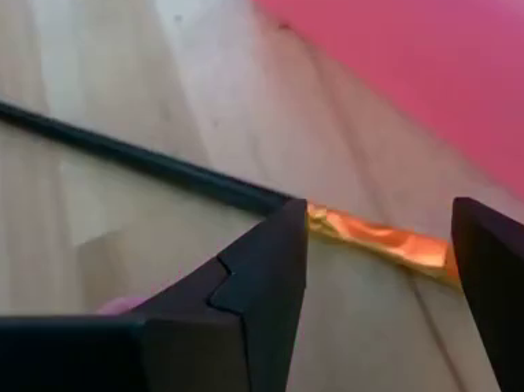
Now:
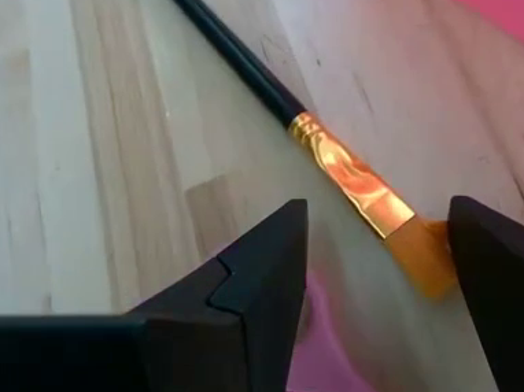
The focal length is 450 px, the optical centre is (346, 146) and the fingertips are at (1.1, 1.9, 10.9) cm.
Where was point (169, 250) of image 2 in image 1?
[51, 302]
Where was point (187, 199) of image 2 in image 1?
[76, 253]
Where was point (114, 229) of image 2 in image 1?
out of view
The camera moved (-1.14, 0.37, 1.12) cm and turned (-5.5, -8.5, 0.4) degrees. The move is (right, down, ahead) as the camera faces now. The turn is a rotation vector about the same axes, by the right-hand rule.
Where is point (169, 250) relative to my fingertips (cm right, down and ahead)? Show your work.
In image 1: (51, 302)
Lens distortion: small, but the point shifts too little to triangulate reliably
Depth ≈ 11.8 cm
Right of the camera = (x − centre x) × depth ÷ focal length = (169 − 346) × 11.8 ÷ 450 = -4.6 cm
Down from the camera = (y − centre y) × depth ÷ focal length = (250 − 146) × 11.8 ÷ 450 = 2.7 cm
Offset = (right, down, depth) − fingertips = (-4.6, 2.7, 11.8) − (1.1, 1.9, 10.9) = (-5.7, 0.8, 0.9) cm
If I closed now, would that point be between the fingertips? no
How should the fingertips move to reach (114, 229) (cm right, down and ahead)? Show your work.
In image 1: out of view, so can't triangulate
Depth ≈ 12.3 cm
Right of the camera = (x − centre x) × depth ÷ focal length = (114 − 346) × 12.3 ÷ 450 = -6.3 cm
Down from the camera = (y − centre y) × depth ÷ focal length = (229 − 146) × 12.3 ÷ 450 = 2.3 cm
Offset = (right, down, depth) − fingertips = (-6.3, 2.3, 12.3) − (1.1, 1.9, 10.9) = (-7.4, 0.4, 1.4) cm
If I closed now, would that point be between the fingertips? no
